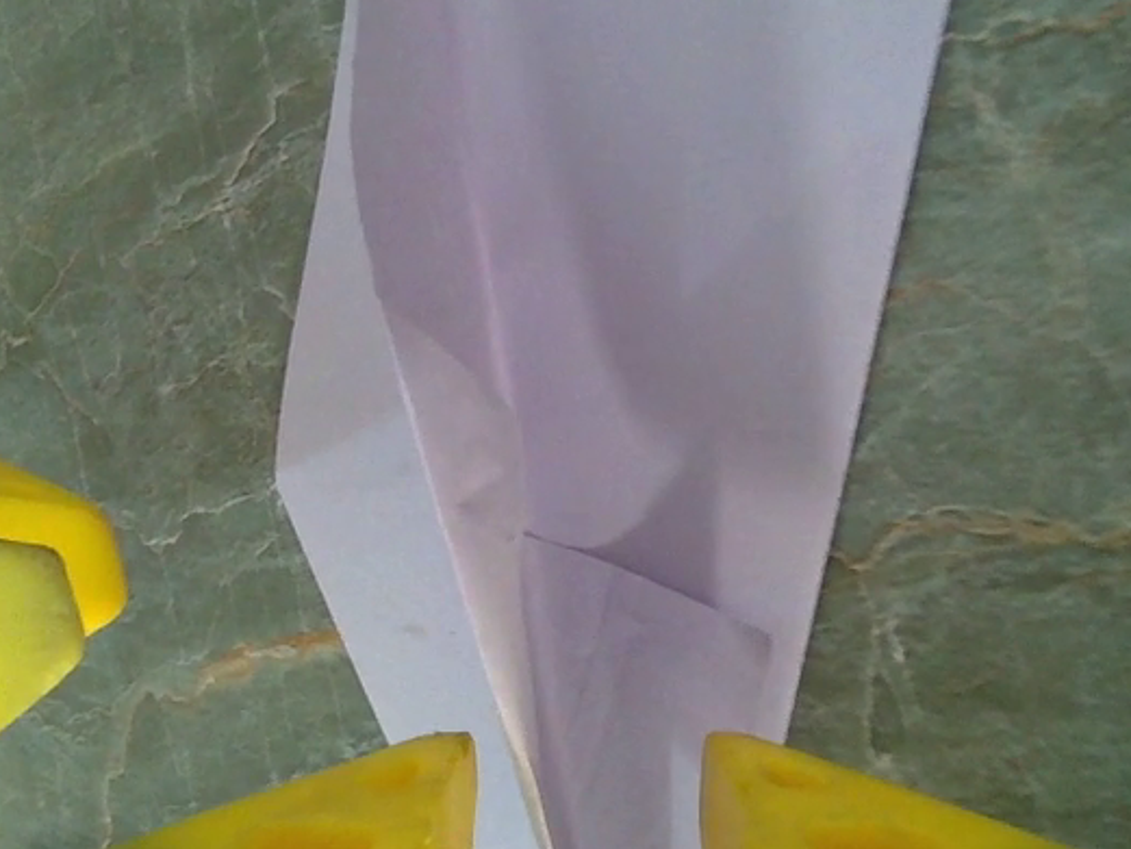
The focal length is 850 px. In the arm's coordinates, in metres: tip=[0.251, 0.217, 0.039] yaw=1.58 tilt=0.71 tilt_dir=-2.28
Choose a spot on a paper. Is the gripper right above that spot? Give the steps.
Paper: at (619, 163)
Going straight down, the gripper lands at: (687, 716)
Offset right in the image ≈ -0.010 m
Offset up in the image ≈ 0.075 m
Image right, in the arm's axes = (cos(yaw), sin(yaw)) = (cos(1.58), sin(1.58)) = (-0.009, 1.000)
Image up, in the arm's axes = (-sin(yaw), cos(yaw)) = (-1.000, -0.009)
Move = offset right * image right + offset up * image up = -0.010 * (-0.009, 1.000) + 0.075 * (-1.000, -0.009) = (-0.075, -0.011) m
Target = tip + move = (0.251, 0.217) + (-0.075, -0.011) = (0.176, 0.206) m
Distance to move = sqrt((-0.075)^2 + (-0.011)^2) = 0.076 m
Lined up (within 0.02 m)? 0.076 >= 0.02, so no
